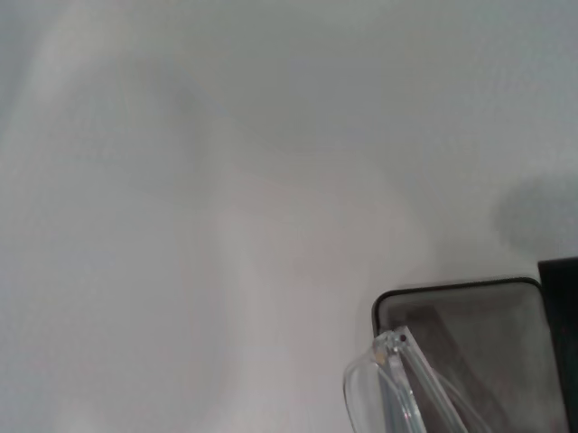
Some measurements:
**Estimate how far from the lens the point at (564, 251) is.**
24.2 cm.

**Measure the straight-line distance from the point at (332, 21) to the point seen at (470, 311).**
15.6 cm.

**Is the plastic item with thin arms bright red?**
No, the plastic item is clear and colourless.

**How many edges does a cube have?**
Twelve

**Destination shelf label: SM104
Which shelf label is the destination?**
SM104

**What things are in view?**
A clear plastic item, a grey panel or tray with a dark rim, and a black object at the right edge, against a plain pale surface.

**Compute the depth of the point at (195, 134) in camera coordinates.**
27.0 cm.

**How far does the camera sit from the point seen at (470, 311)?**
23.5 cm.

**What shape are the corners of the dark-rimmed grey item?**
Rounded

